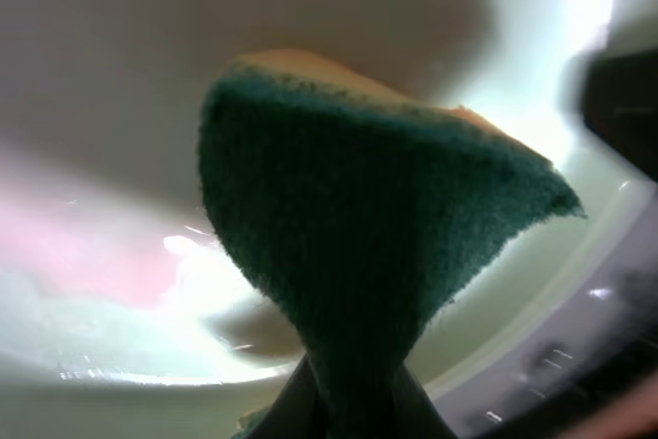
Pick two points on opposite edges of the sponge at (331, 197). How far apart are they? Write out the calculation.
Real span ≈ 5.4 cm
Edge pixels: (213, 86), (444, 303)
Apparent span = √((444 − 213)² + (303 − 86)²) = 317 px
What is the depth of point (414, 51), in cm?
8.0
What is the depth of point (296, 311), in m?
0.067
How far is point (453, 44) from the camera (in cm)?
8.2
